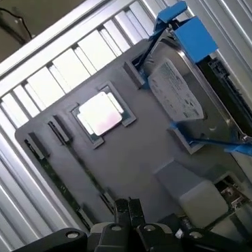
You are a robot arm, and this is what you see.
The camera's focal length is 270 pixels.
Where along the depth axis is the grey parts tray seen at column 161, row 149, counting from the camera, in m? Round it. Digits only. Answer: 0.33
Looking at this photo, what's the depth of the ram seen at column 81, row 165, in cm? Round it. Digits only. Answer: 33
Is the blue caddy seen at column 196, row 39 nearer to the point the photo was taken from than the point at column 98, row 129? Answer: Yes
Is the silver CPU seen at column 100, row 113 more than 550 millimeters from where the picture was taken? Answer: No
